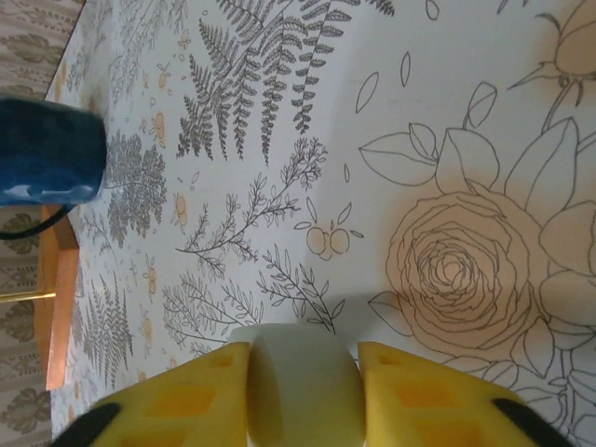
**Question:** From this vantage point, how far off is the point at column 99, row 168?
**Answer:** about 30.1 cm

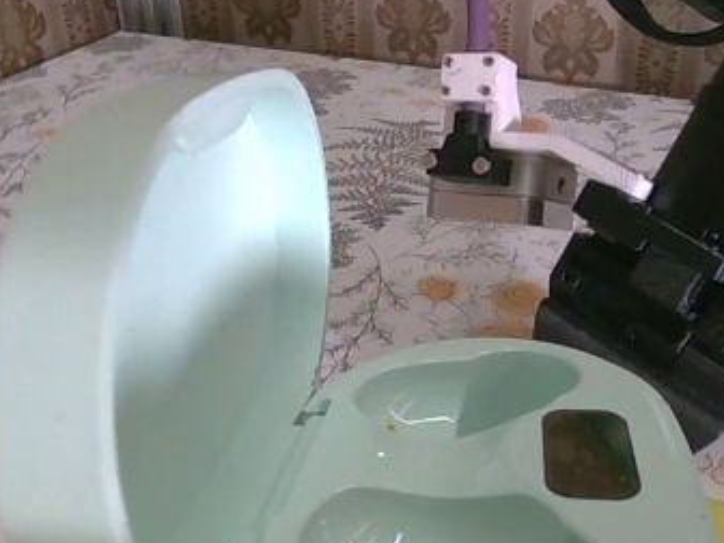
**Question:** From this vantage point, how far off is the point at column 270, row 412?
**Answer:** about 9.2 cm

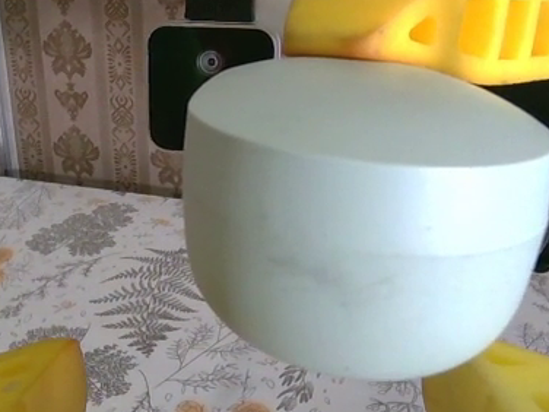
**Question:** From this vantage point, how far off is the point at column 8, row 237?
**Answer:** about 57.5 cm

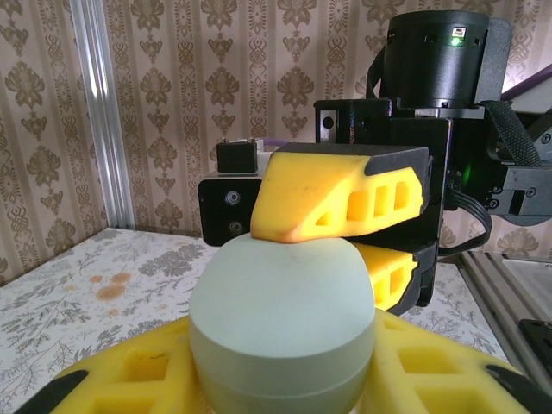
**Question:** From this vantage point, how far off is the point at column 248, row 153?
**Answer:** about 19.4 cm

